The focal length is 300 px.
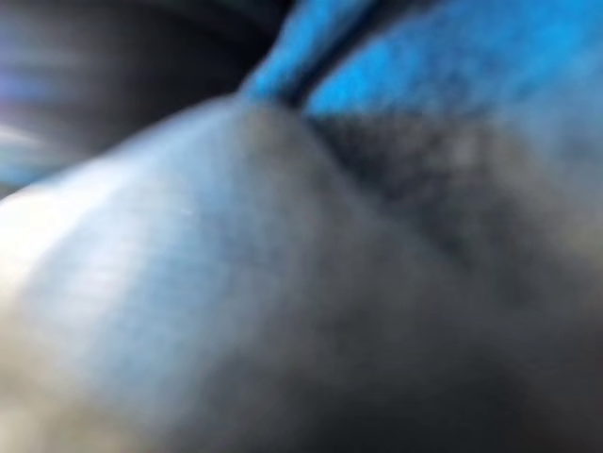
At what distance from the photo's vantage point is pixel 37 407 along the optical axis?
0.038 metres

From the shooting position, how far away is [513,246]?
1.63 inches

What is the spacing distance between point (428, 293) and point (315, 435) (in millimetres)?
24

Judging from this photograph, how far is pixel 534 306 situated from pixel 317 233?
30 millimetres

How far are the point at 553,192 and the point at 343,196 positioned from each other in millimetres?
28

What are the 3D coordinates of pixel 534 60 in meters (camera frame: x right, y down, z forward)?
(0.034, -0.025, 0.040)

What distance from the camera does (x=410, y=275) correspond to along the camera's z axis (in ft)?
0.141

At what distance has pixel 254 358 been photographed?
0.038 meters

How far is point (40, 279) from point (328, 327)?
0.043 meters

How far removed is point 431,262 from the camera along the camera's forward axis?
0.044 meters

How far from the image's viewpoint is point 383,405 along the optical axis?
37 mm

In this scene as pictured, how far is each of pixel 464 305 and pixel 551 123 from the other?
2.7 cm

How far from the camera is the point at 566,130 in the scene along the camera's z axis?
0.039 metres

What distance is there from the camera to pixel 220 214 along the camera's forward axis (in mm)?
46

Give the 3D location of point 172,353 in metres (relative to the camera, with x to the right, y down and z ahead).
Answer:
(-0.015, 0.015, 0.039)

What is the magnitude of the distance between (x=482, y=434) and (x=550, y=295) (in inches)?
0.78

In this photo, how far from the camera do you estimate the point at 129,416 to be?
0.036 meters

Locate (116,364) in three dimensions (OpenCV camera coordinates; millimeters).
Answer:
(-22, 16, 39)
